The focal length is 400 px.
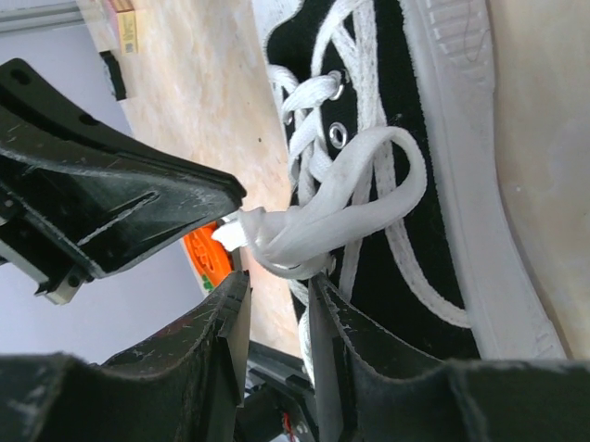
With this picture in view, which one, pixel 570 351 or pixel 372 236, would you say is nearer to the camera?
pixel 372 236

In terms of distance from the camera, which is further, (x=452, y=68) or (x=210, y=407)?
(x=452, y=68)

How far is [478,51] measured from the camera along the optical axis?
12.3 centimetres

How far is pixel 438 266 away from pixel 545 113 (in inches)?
2.28

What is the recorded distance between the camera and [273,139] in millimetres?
284

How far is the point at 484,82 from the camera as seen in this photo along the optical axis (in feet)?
0.415

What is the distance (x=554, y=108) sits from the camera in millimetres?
122

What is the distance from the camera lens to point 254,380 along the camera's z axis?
0.577 meters

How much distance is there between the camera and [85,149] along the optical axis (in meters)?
0.173

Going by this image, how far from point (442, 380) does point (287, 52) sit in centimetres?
14.4

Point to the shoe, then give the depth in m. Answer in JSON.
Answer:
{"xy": [414, 248], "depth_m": 0.120}

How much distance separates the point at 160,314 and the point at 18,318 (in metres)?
0.236

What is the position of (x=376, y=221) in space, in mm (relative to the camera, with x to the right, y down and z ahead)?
(23, 0, 112)

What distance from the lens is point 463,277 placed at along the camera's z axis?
0.414 ft

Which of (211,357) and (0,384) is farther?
(211,357)

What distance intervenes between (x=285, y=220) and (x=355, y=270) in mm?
27

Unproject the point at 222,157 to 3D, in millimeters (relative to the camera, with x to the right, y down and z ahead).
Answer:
(-71, -61, 389)

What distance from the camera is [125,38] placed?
47.7cm
